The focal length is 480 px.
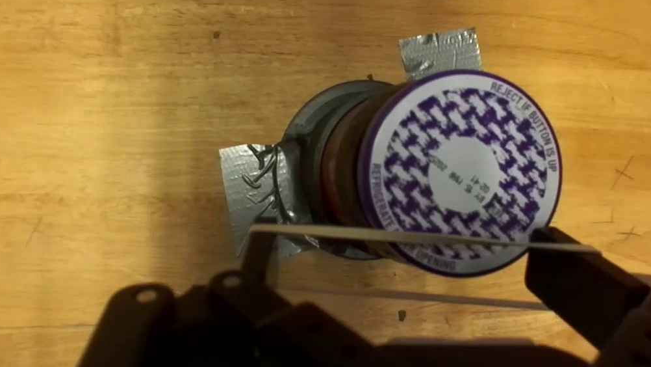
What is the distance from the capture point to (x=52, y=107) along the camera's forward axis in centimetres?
25.1

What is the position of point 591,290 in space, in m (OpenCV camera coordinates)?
(0.070, 0.028, 0.129)

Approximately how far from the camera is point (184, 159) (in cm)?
26.2

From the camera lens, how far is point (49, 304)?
252 mm

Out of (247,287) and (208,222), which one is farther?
(208,222)

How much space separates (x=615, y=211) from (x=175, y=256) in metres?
0.267

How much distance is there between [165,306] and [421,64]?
8.70 inches

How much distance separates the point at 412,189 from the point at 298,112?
0.464ft

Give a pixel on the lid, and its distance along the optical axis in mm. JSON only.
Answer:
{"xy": [462, 171], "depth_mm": 144}

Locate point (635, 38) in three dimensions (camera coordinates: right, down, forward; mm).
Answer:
(193, -91, 299)

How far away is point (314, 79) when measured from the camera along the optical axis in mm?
272

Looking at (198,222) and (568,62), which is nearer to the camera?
(198,222)

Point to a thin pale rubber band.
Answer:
(351, 231)

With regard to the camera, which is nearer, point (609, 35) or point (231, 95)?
point (231, 95)

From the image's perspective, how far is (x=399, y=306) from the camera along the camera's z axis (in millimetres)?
285

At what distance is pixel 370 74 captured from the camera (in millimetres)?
277

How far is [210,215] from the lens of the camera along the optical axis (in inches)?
10.44

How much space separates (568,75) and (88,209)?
29.2 centimetres

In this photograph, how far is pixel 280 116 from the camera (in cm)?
27.0
